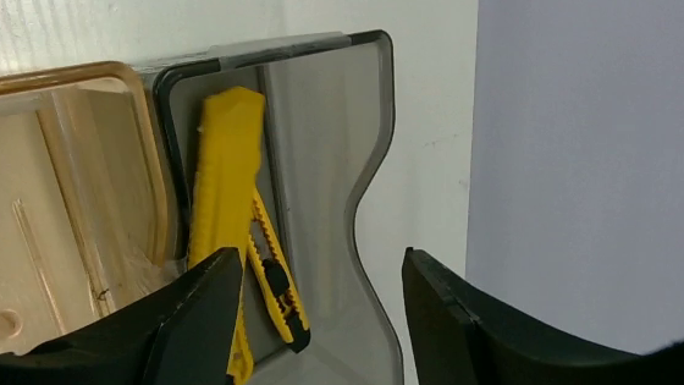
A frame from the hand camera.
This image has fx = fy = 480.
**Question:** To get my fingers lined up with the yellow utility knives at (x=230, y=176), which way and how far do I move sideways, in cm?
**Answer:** Left 2.4 cm.

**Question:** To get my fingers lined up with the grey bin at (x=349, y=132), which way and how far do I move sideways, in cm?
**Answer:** Right 1.4 cm.

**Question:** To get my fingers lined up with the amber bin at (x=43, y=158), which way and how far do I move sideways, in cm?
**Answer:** Left 8.7 cm.

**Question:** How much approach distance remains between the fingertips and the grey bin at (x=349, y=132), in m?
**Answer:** 0.095 m.

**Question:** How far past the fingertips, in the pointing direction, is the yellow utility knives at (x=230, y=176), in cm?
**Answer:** 0.5 cm.

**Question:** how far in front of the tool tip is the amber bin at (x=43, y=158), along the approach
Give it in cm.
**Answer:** 2.4 cm.

